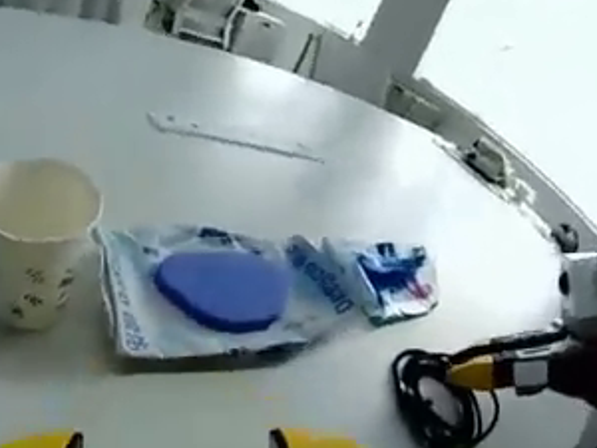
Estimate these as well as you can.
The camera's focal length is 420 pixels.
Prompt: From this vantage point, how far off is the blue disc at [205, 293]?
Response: 0.279 m

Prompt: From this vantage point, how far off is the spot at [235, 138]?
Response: 0.570 m

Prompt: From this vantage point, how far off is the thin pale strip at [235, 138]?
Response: 0.570 m

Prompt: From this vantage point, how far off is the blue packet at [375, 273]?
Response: 0.403 m

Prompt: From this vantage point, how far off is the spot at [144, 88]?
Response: 0.579 m

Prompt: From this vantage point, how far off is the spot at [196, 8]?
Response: 2.971 m

